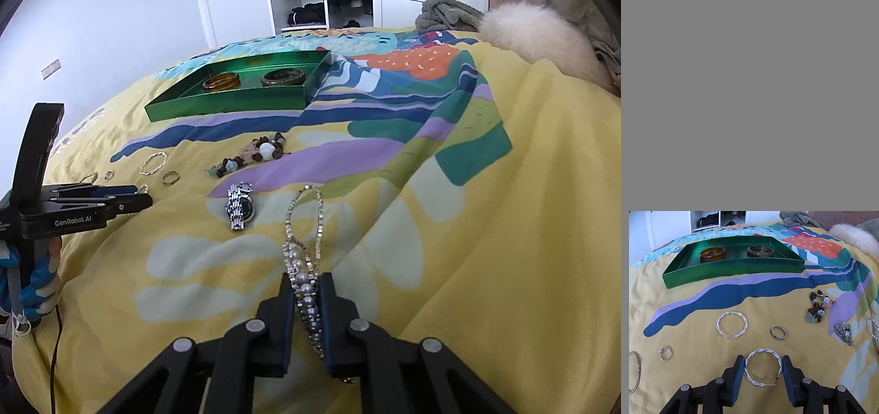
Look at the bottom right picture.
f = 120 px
1. In terms of depth, which comes first from the camera: the point at x=689, y=286 or the bedspread at x=693, y=346?
bedspread at x=693, y=346
2. What's the distance to the green tray at x=731, y=272 from the camera position in meters? Leave out the unit.
0.21
3. Looking at this photo, is the point at x=730, y=385 farther from the camera than the point at x=815, y=279? (Y/N)
N
4. With the point at x=687, y=319 as zero, what's the depth of the point at x=724, y=233 in meters? Leave out the unit.
0.34
5. Depth to the point at x=685, y=396, please. Give it in meters. Leave out the unit.
0.05
6. How far does the point at x=719, y=365 lie from the point of view of this shot in meters? Leave out the unit.
0.11
7. If you stretched a string from the green tray at x=731, y=272 straight to the bedspread at x=693, y=346, how long would it be in meters? Leave out the unit.
0.15
